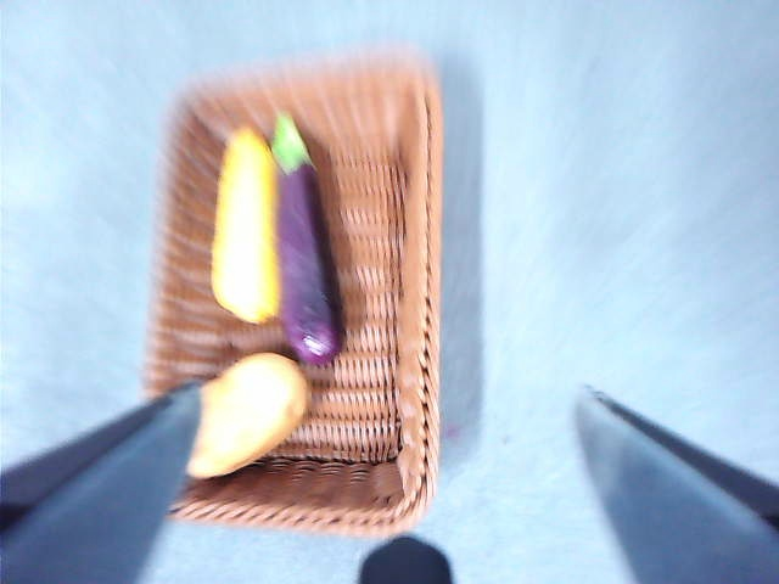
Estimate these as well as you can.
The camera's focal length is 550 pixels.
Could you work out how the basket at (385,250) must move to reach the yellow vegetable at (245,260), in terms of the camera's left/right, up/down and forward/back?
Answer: left 3.7 inches, down 0.4 inches, back 1.0 inches
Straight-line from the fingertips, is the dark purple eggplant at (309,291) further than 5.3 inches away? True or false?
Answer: true
